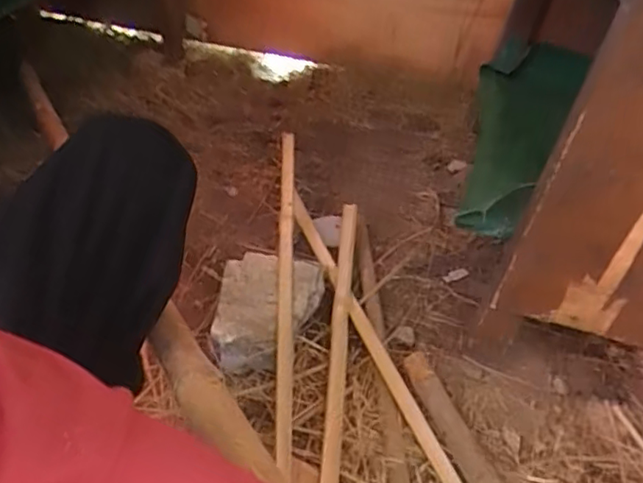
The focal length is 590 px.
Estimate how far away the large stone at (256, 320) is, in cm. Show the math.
Edges: (260, 253), (260, 370)
Real size ≈ 18.6 cm
Size in the image = 370 - 253 = 117 px
Depth = focal length · real size / size in the image = 590 · 18.6 / 117 = 93.8 cm
